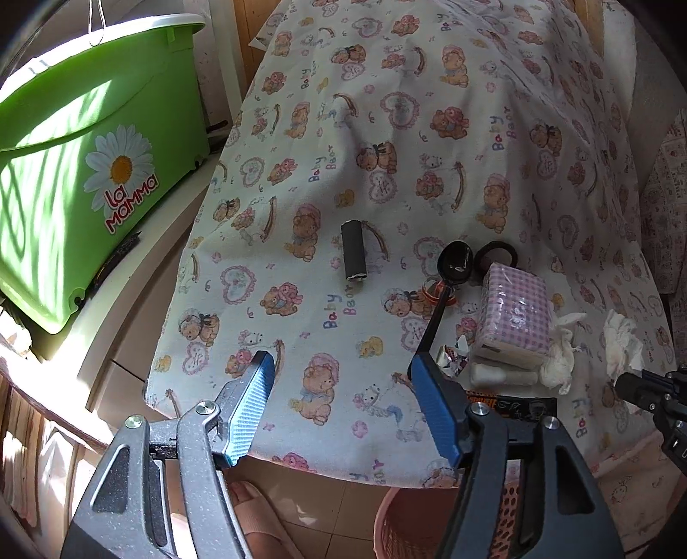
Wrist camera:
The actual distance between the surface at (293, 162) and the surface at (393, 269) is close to 0.14 m.
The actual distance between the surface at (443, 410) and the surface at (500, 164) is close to 0.19 m.
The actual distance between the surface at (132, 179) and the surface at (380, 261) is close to 0.32 m.
